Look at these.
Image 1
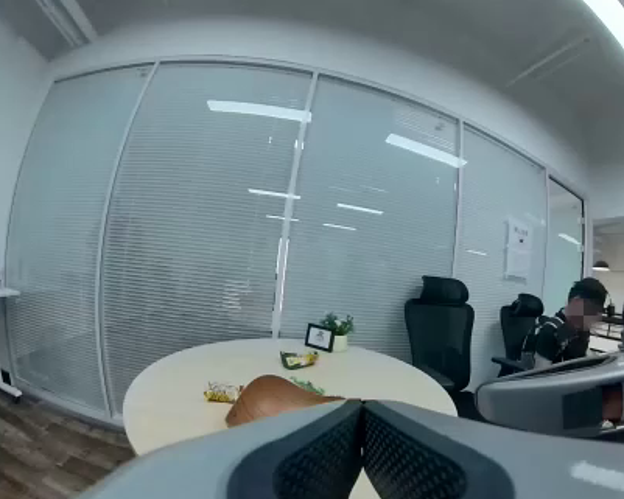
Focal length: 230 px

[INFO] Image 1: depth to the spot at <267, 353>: 0.9 m.
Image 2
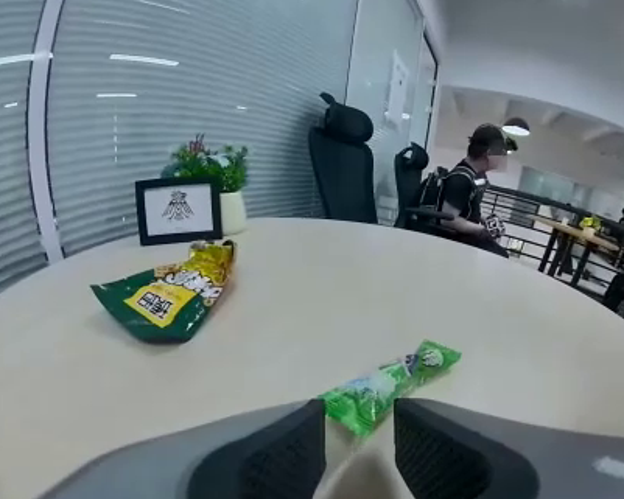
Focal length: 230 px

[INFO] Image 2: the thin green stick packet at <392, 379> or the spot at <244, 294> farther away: The spot at <244, 294>.
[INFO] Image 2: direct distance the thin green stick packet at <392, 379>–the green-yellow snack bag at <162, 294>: 0.2 m.
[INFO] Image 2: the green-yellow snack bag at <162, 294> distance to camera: 0.2 m.
